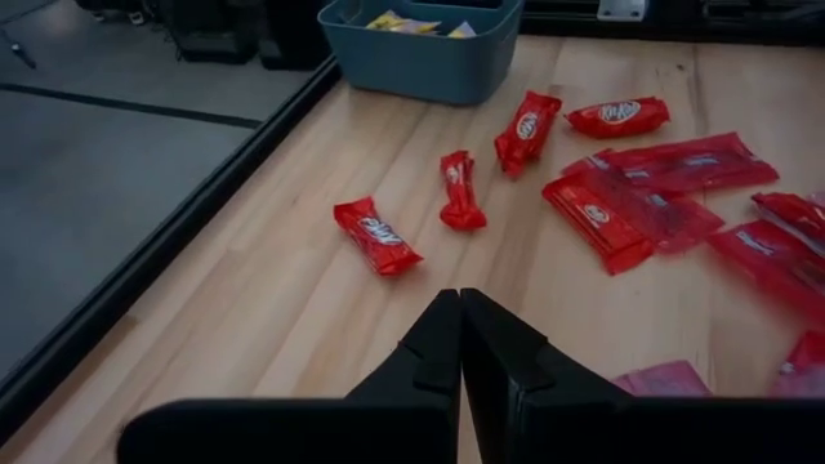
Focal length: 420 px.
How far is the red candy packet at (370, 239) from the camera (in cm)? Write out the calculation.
Actual span ≈ 2.6 cm
Edge pixels: (360, 248), (387, 225)
Span in pixels = sqrt((387 - 360)^2 + (248 - 225)^2) = 35 px
Distance from the camera = focal length * actual span / span in pixels = 420 * 2.6 / 35 = 31.2 cm
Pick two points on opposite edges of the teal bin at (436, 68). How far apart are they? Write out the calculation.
Actual span ≈ 19.1 cm
Edge pixels: (334, 52), (512, 52)
Span in pixels = 512 - 334 = 178 px
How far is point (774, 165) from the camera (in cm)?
33.0
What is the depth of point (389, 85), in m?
0.455
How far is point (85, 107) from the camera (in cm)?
237.7
